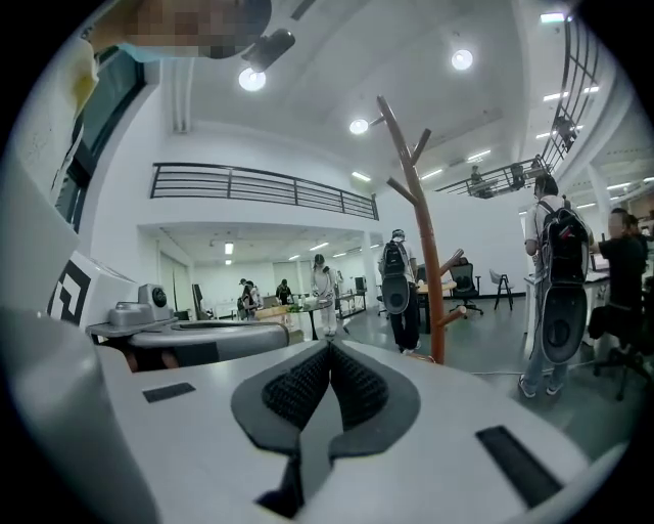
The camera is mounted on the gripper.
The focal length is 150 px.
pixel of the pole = (429,254)
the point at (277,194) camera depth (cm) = 341
